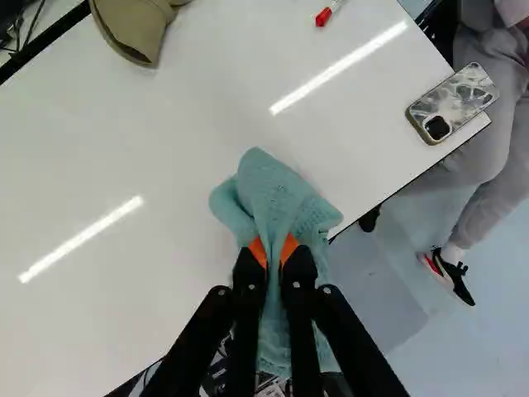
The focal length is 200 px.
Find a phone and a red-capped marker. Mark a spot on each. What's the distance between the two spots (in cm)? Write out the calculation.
Phone: pixel (455, 103), depth: about 32.3 cm
Red-capped marker: pixel (324, 16), depth: about 32.6 cm
Difference across the image: about 26.4 cm
Depth difference = 32.6 - 32.3 = 0.3 cm
Straight-line distance = sqrt(difference across the image^2 + depth difference^2) = sqrt(26.4^2 + 0.3^2) = 26.4 cm
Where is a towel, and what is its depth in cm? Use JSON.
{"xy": [281, 194], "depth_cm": 19.7}
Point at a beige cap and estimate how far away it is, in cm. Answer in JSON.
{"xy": [136, 25], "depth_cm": 31.5}
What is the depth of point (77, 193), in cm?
33.6
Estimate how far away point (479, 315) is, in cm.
105.5
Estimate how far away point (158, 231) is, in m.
0.33
